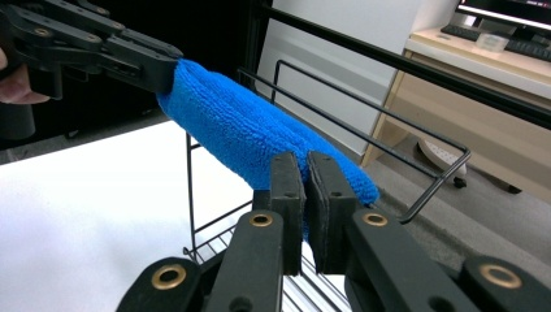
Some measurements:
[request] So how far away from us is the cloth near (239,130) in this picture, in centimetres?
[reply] 14.1 centimetres.
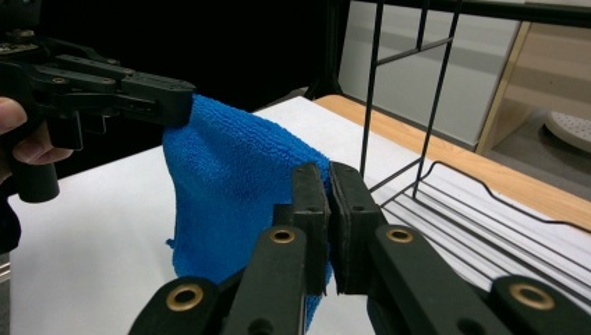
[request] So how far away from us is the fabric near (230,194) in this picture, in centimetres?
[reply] 16.4 centimetres.
